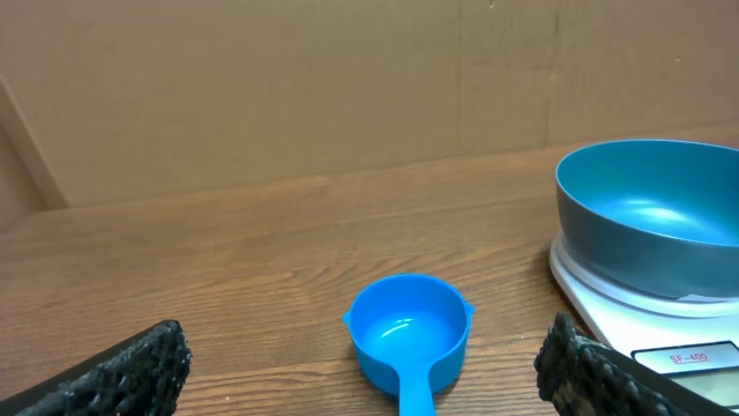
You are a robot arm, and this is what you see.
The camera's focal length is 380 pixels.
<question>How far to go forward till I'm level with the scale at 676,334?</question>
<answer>~12.4 centimeters</answer>
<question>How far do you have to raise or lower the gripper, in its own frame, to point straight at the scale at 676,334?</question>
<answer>12.0 centimeters down</answer>
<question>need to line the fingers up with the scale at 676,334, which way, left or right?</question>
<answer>right</answer>
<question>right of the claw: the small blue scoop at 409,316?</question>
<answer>yes</answer>
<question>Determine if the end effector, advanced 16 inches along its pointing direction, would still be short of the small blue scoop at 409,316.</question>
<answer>no</answer>
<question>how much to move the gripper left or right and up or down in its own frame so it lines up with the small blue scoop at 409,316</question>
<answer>3.2 centimeters right, 14.4 centimeters down</answer>
